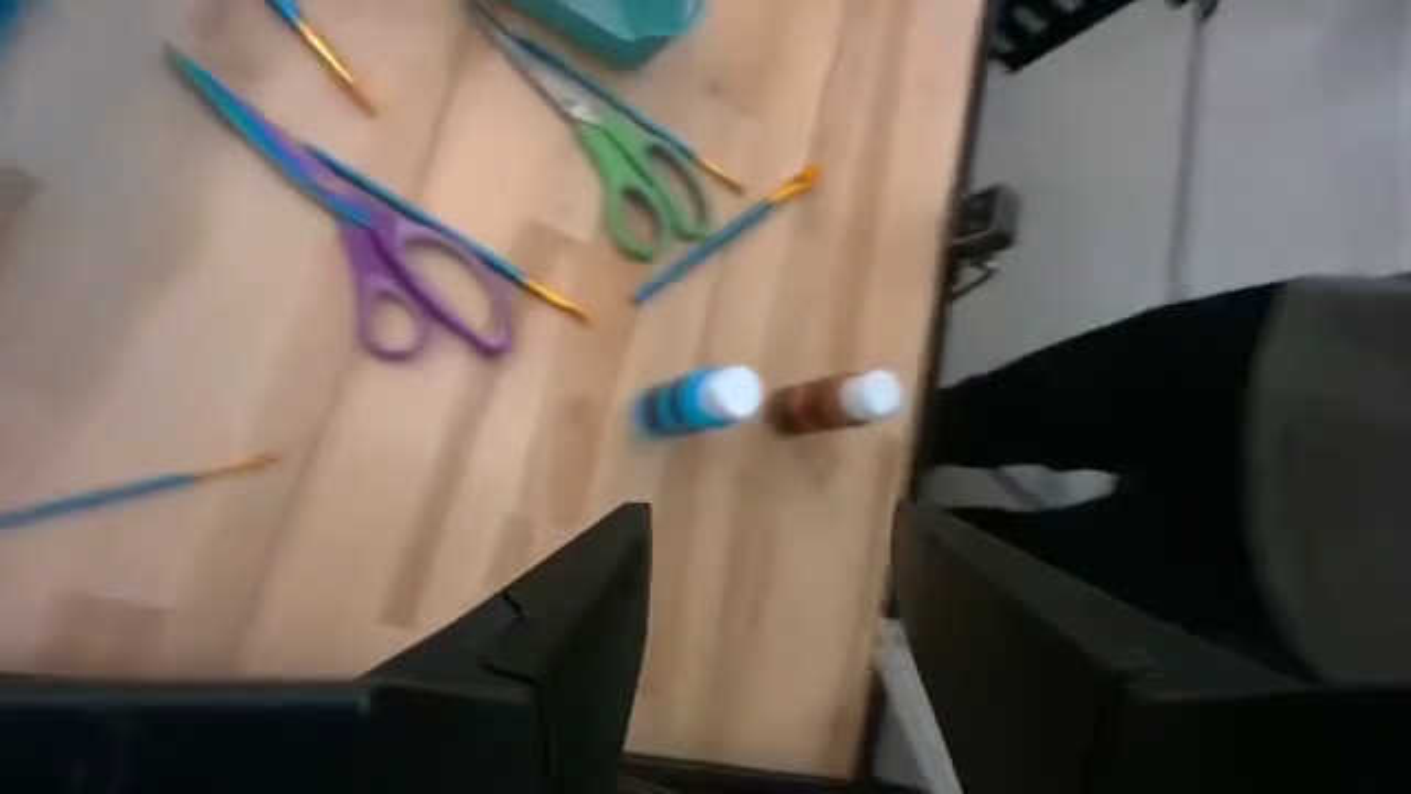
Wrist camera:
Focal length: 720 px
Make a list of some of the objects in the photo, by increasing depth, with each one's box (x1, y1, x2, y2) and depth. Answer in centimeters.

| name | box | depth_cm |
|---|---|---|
| blue paintbrush | [0, 452, 278, 529] | 30.0 |
| blue paint bottle | [633, 366, 763, 437] | 36.9 |
| purple scissors | [168, 46, 511, 362] | 37.4 |
| brown paint bottle | [765, 371, 904, 434] | 40.9 |
| green scissors | [472, 2, 710, 260] | 45.1 |
| blue paintbrush | [631, 165, 820, 304] | 51.8 |

